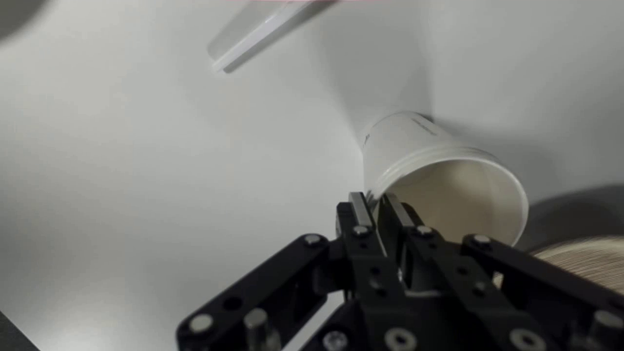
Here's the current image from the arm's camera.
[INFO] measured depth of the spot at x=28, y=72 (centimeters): 23
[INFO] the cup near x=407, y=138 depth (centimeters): 19
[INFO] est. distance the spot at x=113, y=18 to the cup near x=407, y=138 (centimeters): 20
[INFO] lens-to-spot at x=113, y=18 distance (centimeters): 21
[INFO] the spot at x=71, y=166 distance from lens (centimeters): 26
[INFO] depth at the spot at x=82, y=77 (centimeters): 23
